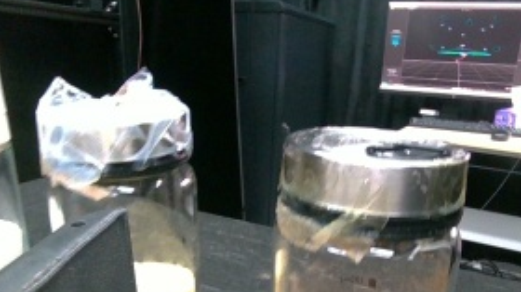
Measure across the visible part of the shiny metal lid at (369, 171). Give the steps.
Physical span ~ 5.0 cm
Edges: (283, 164), (466, 180)
Span in pixels = sqrt((466 - 283)**2 + (180 - 164)**2) = 184 px
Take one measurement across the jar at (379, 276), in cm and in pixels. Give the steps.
Physical span ~ 5.2 cm
Edges: (275, 268), (453, 283)
Span in pixels = sqrt((453 - 275)**2 + (283 - 268)**2) = 179 px
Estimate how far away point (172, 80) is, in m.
1.432
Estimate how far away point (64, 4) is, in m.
1.223
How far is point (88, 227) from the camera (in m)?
0.080
